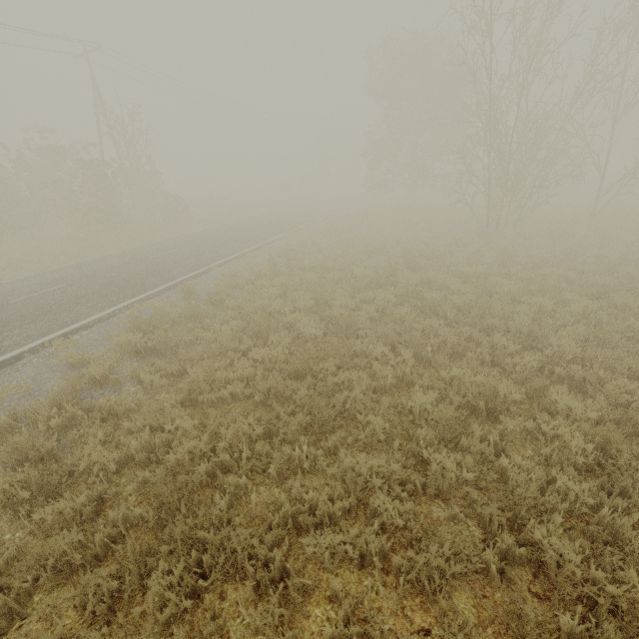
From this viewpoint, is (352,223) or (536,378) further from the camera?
(352,223)

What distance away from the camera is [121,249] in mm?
17984

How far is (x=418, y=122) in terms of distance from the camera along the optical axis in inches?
1126

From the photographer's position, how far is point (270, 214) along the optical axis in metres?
29.8

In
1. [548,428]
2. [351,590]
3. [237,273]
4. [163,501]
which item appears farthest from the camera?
[237,273]

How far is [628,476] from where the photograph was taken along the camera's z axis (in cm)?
384

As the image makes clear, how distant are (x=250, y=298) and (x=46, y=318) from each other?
5.63 m

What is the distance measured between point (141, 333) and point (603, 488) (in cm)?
837

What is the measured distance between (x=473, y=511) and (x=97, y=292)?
12.1 m

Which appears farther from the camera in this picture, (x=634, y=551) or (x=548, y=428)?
(x=548, y=428)

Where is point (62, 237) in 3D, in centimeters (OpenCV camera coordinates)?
(-1760, -564, 2188)

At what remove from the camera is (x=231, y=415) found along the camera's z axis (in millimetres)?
5301

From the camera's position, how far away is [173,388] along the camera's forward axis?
638cm

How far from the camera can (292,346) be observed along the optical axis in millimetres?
7375

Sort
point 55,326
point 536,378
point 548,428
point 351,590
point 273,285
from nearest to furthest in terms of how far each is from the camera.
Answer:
point 351,590, point 548,428, point 536,378, point 55,326, point 273,285

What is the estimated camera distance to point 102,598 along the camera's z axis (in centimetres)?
295

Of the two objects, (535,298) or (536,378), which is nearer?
(536,378)

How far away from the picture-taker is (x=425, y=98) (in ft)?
92.3

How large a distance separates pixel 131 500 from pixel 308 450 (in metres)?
2.39
